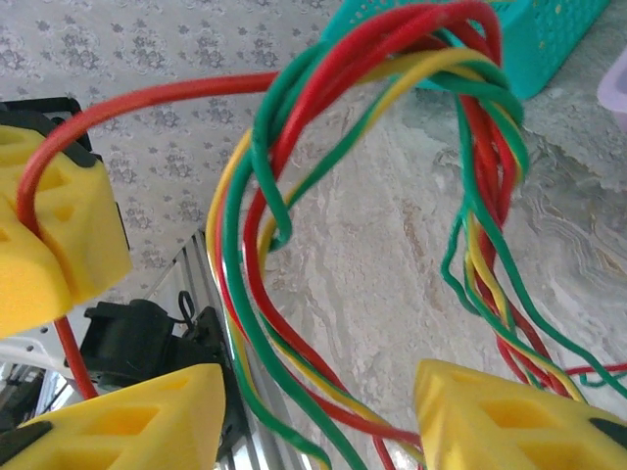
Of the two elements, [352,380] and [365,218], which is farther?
[365,218]

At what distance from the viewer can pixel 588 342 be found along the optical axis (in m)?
0.221

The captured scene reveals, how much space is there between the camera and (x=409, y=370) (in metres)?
0.290

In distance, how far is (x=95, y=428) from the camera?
6.6cm

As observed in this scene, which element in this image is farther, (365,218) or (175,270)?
(175,270)

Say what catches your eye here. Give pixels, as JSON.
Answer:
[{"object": "cables", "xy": [281, 326]}]

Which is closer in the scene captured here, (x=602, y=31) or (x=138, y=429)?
(x=138, y=429)

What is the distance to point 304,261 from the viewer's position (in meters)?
0.442

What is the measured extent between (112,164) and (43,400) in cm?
62.5

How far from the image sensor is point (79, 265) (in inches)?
3.30

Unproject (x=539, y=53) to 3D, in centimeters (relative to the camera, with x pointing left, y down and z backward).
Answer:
(-17.1, -13.9, -28.8)

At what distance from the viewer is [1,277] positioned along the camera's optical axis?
2.99 inches

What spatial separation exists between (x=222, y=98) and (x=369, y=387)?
499mm

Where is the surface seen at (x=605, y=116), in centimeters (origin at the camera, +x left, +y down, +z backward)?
(-21.3, -8.7, -27.7)

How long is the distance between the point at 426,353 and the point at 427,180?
16.6 centimetres

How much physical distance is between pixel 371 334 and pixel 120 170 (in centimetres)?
49.3

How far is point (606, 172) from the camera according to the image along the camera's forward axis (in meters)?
0.258

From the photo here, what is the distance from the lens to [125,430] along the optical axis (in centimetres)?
7.3
